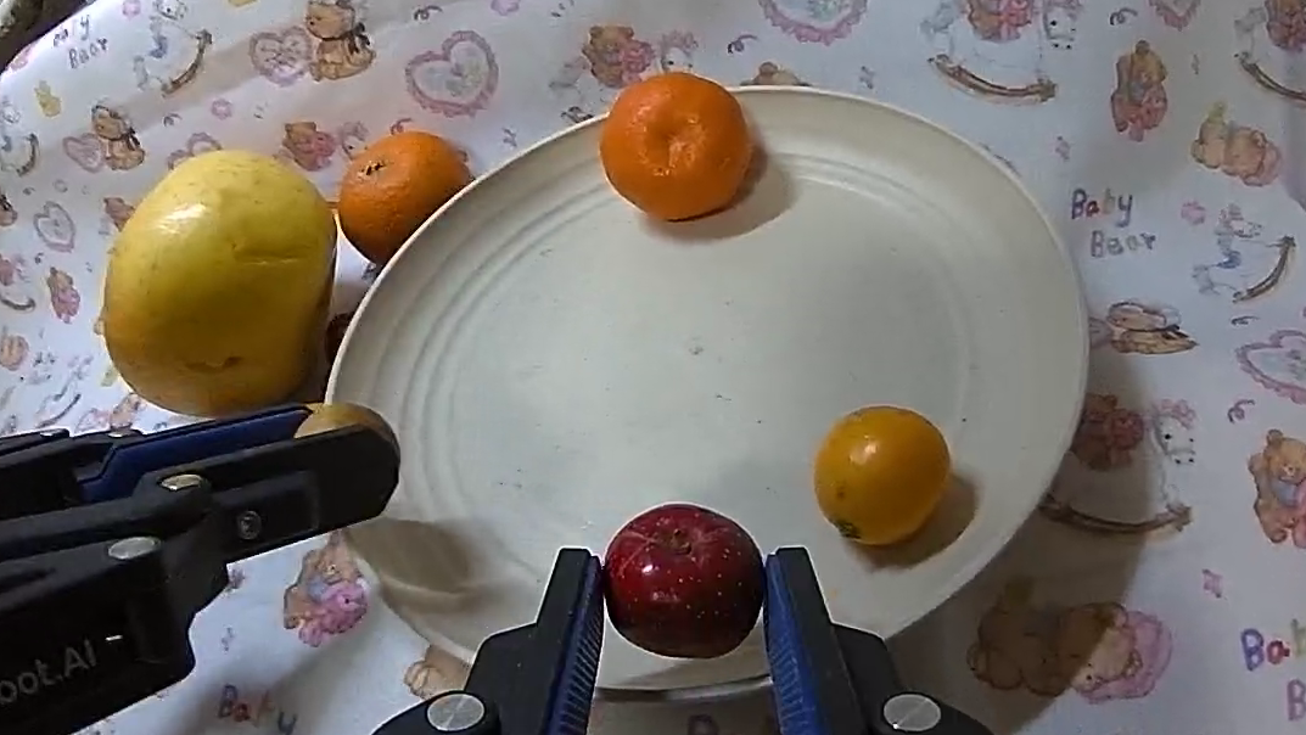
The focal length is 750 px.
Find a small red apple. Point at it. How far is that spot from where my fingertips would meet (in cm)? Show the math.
Where the fingertips would meet: at (689, 584), depth ≈ 12.9 cm
Small red apple: at (683, 579), depth ≈ 11.3 cm
Ahead = object depth − fingertip depth = 11.3 − 12.9 = -1.6 cm
Right of the fingertips ≈ -0.1 cm
Down from the fingertips ≈ -0.5 cm
Straight-line distance = √(ahead² + right² + down²) = √((-1.6)² + (-0.1)² + (-0.5)²) = 1.7 cm
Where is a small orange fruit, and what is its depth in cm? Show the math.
Position in the image: (880, 475)
Edges: (831, 523), (932, 422)
Apparent span = √((932 − 831)² + (523 − 422)²) = 143 px
Actual span ≈ 2.8 cm
Depth = focal length × actual span ÷ apparent span = 750 × 2.8 ÷ 143 = 14.7 cm
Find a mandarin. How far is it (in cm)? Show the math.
Position in the image: (676, 145)
Edges: (615, 101), (743, 194)
Apparent span = √((743 − 615)² + (194 − 101)²) = 158 px
Actual span ≈ 4.8 cm
Depth = focal length × actual span ÷ apparent span = 750 × 4.8 ÷ 158 = 22.8 cm
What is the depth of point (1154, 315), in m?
0.199
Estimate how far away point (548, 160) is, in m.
0.243
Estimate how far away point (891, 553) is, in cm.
14.8
